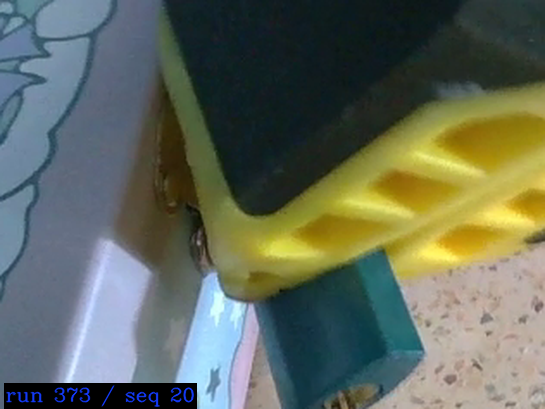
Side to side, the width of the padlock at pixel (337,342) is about 1.5 cm.
